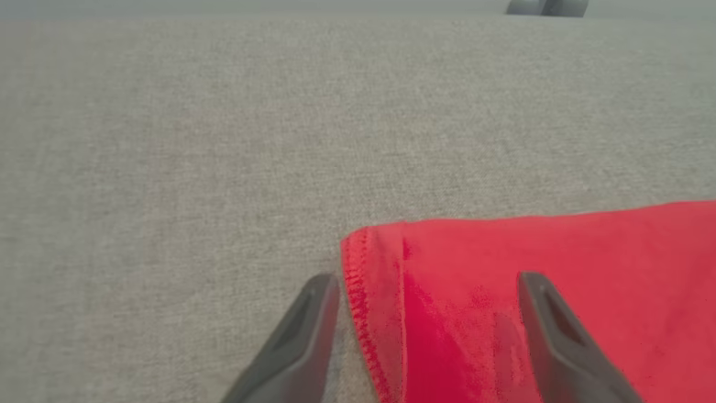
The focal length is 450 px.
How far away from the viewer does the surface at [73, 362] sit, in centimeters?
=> Looks like 13 cm.
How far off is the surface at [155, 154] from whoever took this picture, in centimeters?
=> Around 18 cm.
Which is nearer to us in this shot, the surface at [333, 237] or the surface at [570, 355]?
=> Going with the surface at [570, 355].
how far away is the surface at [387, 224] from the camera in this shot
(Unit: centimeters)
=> 15 cm from the camera.
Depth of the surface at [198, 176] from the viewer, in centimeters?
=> Maybe 17 cm.
